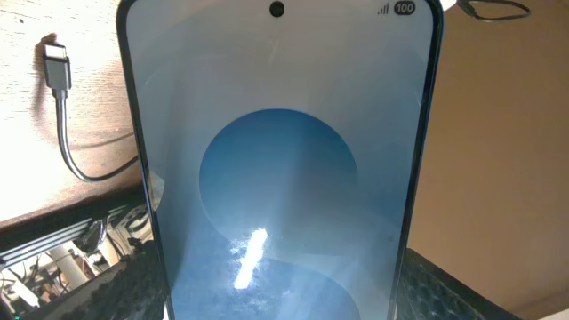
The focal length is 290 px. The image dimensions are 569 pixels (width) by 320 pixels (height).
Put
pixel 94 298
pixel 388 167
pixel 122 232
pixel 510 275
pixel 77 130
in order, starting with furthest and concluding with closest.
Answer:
pixel 510 275, pixel 122 232, pixel 77 130, pixel 388 167, pixel 94 298

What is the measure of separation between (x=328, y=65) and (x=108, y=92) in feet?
0.605

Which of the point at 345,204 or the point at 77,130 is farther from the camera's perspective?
the point at 77,130

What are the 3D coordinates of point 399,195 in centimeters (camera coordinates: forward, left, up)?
(8.5, -3.4, -1.0)

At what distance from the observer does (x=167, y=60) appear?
7.2 centimetres

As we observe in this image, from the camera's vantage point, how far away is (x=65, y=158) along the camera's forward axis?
0.199 metres

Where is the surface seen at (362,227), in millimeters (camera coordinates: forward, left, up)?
(88, -24, -20)

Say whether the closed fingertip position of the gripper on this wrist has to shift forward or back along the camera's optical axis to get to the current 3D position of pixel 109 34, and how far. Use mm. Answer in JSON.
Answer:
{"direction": "forward", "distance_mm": 64}

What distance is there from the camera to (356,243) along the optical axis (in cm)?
9.0

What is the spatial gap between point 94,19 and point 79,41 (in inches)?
0.61

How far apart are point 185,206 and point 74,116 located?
6.54 inches

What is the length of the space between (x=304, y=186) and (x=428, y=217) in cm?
85.1

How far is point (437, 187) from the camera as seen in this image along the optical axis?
0.799m

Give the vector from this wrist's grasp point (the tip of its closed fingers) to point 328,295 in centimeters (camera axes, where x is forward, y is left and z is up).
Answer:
(0.2, -1.6, -1.2)

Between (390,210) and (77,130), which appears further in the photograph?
(77,130)

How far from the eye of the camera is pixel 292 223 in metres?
0.088

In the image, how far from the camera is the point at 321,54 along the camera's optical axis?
0.235 feet

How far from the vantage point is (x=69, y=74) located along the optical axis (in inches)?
6.06

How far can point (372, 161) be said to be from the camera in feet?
0.268

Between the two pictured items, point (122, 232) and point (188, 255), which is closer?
point (188, 255)

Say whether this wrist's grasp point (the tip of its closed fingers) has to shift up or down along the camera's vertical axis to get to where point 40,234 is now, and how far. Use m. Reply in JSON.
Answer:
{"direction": "down", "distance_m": 0.038}

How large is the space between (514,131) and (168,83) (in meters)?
0.891

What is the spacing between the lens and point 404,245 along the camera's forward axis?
91mm

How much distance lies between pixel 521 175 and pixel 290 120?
2.900 ft

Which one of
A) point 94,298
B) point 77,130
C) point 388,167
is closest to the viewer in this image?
point 94,298

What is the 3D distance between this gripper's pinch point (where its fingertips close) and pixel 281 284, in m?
0.008

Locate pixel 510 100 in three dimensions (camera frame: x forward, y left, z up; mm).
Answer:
(720, -570, 153)
